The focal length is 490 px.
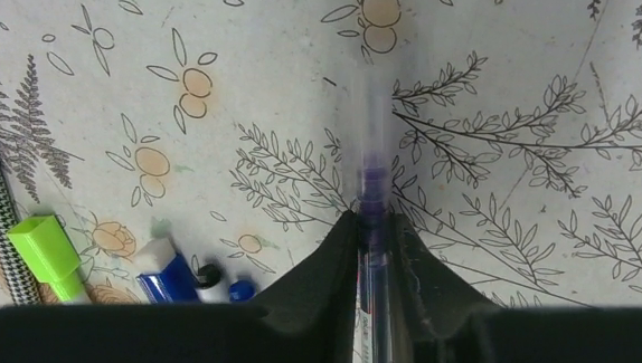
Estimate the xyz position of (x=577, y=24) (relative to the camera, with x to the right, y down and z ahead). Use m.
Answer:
(0.061, -0.037, 0.107)

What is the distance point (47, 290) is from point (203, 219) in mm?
98

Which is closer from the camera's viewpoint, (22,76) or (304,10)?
(304,10)

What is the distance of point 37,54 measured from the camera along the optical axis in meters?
0.163

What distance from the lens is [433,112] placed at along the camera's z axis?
0.129 m

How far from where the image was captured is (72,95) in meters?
0.167

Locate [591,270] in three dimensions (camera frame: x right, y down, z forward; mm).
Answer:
(81, 27, 137)

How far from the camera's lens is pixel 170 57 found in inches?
5.81

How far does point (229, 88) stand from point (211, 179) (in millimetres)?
34

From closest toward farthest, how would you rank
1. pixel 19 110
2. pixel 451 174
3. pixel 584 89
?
pixel 584 89 → pixel 451 174 → pixel 19 110

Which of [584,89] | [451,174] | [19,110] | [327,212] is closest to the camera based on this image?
[584,89]

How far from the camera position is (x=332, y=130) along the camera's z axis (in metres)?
0.142

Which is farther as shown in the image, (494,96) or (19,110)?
(19,110)

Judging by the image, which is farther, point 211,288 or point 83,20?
point 211,288

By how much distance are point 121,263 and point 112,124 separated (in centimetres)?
6.2

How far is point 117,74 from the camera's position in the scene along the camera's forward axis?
0.157 meters

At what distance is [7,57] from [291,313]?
147 millimetres

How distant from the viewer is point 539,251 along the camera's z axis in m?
0.139

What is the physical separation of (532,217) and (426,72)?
53 mm

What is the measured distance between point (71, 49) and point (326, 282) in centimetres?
11.9

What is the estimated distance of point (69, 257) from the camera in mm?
203

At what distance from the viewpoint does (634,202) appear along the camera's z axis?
12.3cm

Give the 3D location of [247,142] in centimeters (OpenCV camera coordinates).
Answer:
(-2.2, -1.2, 15.4)
